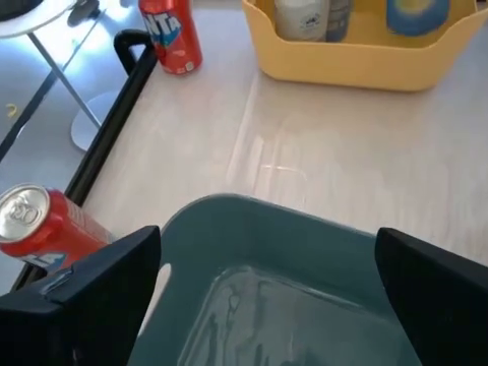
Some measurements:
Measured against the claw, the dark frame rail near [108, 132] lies left.
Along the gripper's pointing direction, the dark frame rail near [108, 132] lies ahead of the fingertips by 362mm.
